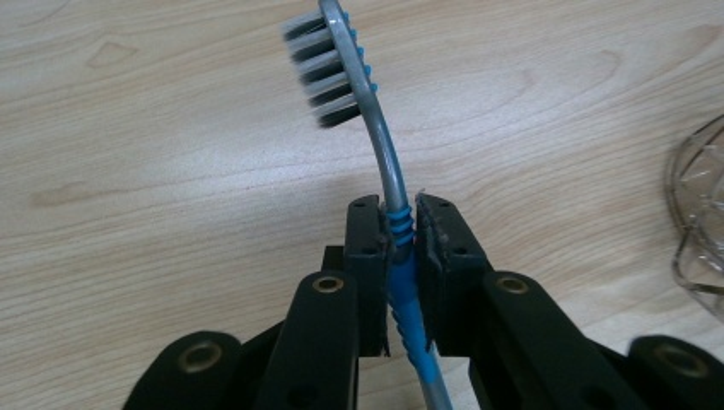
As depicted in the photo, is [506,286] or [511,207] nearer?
[506,286]

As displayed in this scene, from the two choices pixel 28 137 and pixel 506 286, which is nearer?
pixel 506 286

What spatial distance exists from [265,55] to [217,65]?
0.069ft

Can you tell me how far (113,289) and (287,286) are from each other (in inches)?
2.62

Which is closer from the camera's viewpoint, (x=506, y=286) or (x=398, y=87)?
(x=506, y=286)

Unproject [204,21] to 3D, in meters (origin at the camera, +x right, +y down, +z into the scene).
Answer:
(-0.071, -0.082, 0.164)

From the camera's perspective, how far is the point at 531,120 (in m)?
0.16

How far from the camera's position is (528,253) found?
148 mm

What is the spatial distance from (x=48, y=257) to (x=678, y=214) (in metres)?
0.25

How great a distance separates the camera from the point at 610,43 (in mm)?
168

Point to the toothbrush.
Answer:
(388, 183)

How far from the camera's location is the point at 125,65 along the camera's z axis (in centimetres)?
15.9

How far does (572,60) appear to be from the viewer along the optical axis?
0.544 feet

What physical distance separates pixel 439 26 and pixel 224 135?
10.7 cm

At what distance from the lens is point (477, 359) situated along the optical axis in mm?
77

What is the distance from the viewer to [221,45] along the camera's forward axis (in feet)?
0.53

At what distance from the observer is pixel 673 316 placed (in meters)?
0.14

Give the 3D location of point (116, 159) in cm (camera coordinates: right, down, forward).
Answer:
(-10.1, -1.9, 15.1)
